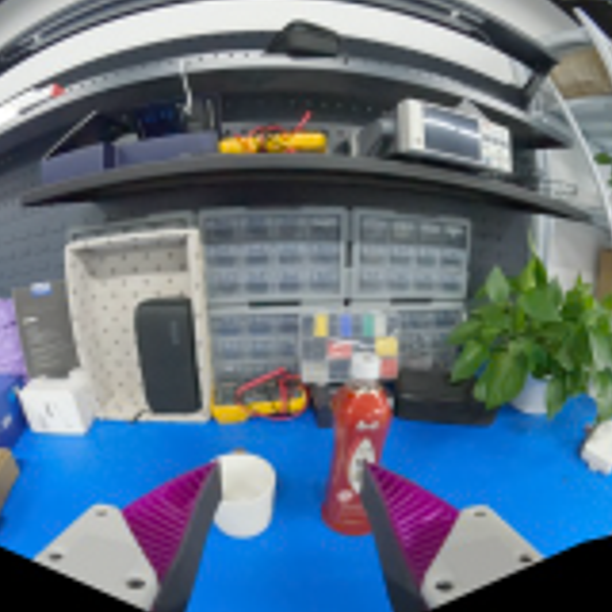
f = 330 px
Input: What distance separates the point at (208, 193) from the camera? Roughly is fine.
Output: It's 29 in away.
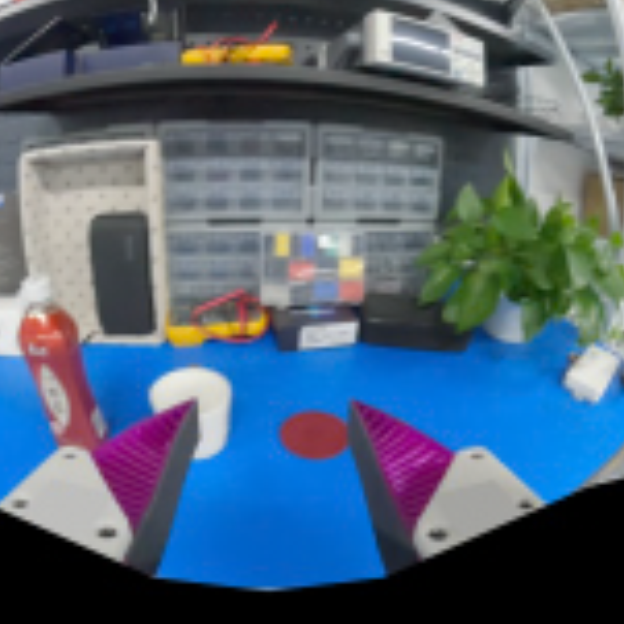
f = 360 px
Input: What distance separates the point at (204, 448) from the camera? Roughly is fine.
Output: It's 15 in away.
